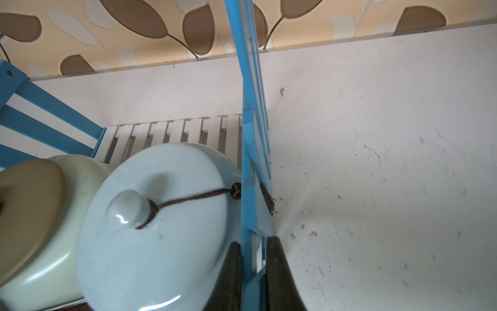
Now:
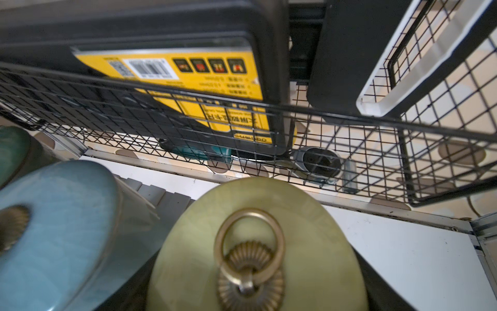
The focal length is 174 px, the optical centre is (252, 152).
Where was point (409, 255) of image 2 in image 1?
[455, 59]
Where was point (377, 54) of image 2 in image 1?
out of view
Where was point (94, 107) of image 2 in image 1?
out of view
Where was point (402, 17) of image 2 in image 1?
out of view
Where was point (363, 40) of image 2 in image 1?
out of view
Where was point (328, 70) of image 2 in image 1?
out of view
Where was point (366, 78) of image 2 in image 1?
out of view
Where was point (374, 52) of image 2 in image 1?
out of view
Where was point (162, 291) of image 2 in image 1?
moved
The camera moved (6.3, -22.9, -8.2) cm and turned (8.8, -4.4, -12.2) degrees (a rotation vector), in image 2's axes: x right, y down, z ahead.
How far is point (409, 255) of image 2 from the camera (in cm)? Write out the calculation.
Same point in image 1: (455, 59)
Lens distortion: small, but non-square pixels can throw off triangulation
Depth ≈ 36.9 cm
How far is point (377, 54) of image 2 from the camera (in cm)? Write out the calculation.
Same point in image 1: out of view, so can't triangulate
Depth ≈ 10.6 cm
